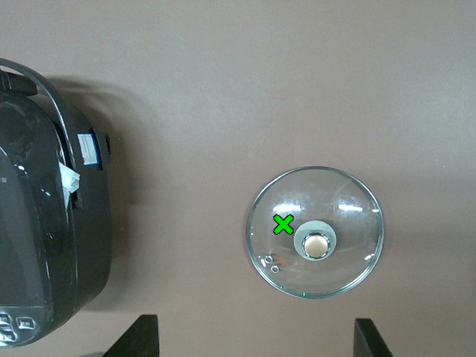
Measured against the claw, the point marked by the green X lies right.
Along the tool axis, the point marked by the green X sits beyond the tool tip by 42.0 centimetres.
